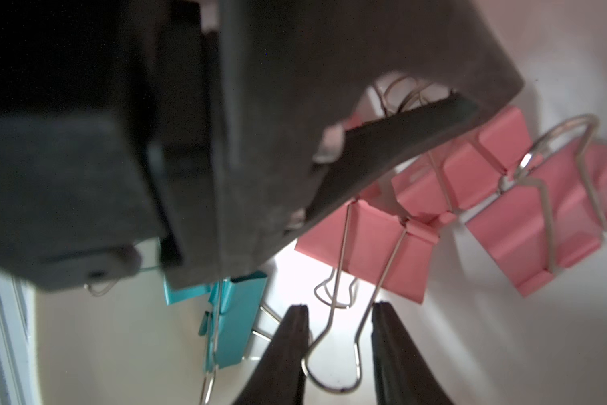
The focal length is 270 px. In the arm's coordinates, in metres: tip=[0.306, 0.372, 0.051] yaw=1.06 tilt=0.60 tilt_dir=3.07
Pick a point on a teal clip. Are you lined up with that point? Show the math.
Teal clip: at (242, 291)
Where the gripper would land if lowered vertically: (358, 291)
Gap right in the image ~ -0.055 m
Gap up in the image ~ -0.001 m
Image right, in the arm's axes = (cos(yaw), sin(yaw)) = (cos(1.06), sin(1.06)) = (0.489, 0.872)
Image up, in the arm's axes = (-sin(yaw), cos(yaw)) = (-0.872, 0.489)
Move = gap right * image right + gap up * image up = -0.055 * (0.489, 0.872) + (-0.001) * (-0.872, 0.489) = (-0.026, -0.048) m
New position = tip + move = (0.306, 0.372) + (-0.026, -0.048) = (0.280, 0.324) m
Distance to move = sqrt((-0.026)**2 + (-0.048)**2) = 0.055 m
Lined up (within 0.02 m)? 0.055 >= 0.02, so no
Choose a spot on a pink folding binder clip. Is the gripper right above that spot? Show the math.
Pink folding binder clip: at (543, 224)
Where the gripper would land if lowered vertically: (358, 291)
Gap right in the image ~ 0.066 m
Gap up in the image ~ 0.035 m
Image right, in the arm's axes = (cos(yaw), sin(yaw)) = (cos(1.06), sin(1.06)) = (0.489, 0.872)
Image up, in the arm's axes = (-sin(yaw), cos(yaw)) = (-0.872, 0.489)
Move = gap right * image right + gap up * image up = 0.066 * (0.489, 0.872) + 0.035 * (-0.872, 0.489) = (0.002, 0.075) m
New position = tip + move = (0.306, 0.372) + (0.002, 0.075) = (0.308, 0.447) m
Distance to move = sqrt(0.002**2 + 0.075**2) = 0.075 m
Lined up (within 0.02 m)? 0.075 >= 0.02, so no
